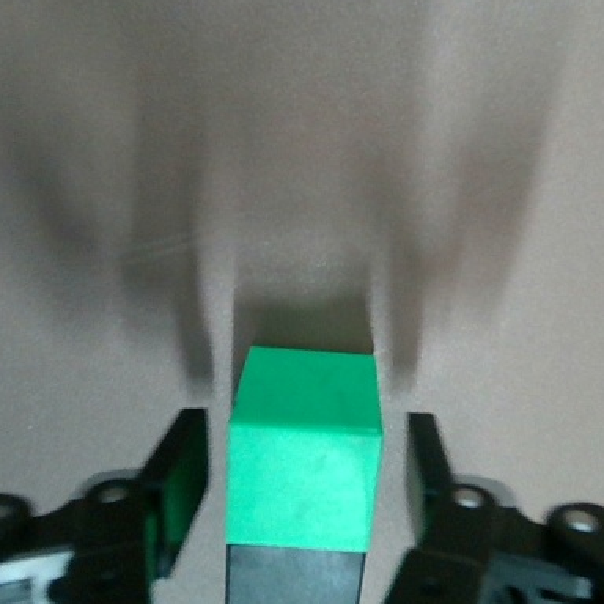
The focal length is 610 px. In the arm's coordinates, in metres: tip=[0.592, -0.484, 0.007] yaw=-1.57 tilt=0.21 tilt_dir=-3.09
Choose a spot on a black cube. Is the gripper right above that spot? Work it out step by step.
Black cube: pixel (293, 578)
Going straight down, the gripper lands at: (306, 470)
Error right in the picture ≈ -0.002 m
Error up in the picture ≈ -0.011 m
Picture right, in the arm's axes = (cos(yaw), sin(yaw)) = (cos(-1.57), sin(-1.57)) = (0.001, -1.000)
Picture up, in the arm's axes = (-sin(yaw), cos(yaw)) = (1.000, 0.001)
Move = error right × picture right + error up × picture up = -0.002 × (0.001, -1.000) + (-0.011) × (1.000, 0.001) = (-0.011, 0.002) m
Goal = tip + move = (0.592, -0.484) + (-0.011, 0.002) = (0.581, -0.482) m
Distance to move = √((-0.011)² + 0.002²) = 0.011 m
Lined up (within 0.02 m)? 0.011 < 0.02, so yes
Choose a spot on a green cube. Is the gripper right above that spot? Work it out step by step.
Green cube: pixel (302, 460)
Going straight down, the gripper lands at: (306, 470)
Error right in the picture ≈ 0.002 m
Error up in the picture ≈ 0.023 m
Picture right, in the arm's axes = (cos(yaw), sin(yaw)) = (cos(-1.57), sin(-1.57)) = (0.001, -1.000)
Picture up, in the arm's axes = (-sin(yaw), cos(yaw)) = (1.000, 0.001)
Move = error right × picture right + error up × picture up = 0.002 × (0.001, -1.000) + 0.023 × (1.000, 0.001) = (0.023, -0.002) m
Goal = tip + move = (0.592, -0.484) + (0.023, -0.002) = (0.615, -0.486) m
Distance to move = √(0.023² + (-0.002)²) = 0.023 m
Lined up (within 0.02 m)? 0.023 ≥ 0.02, so no
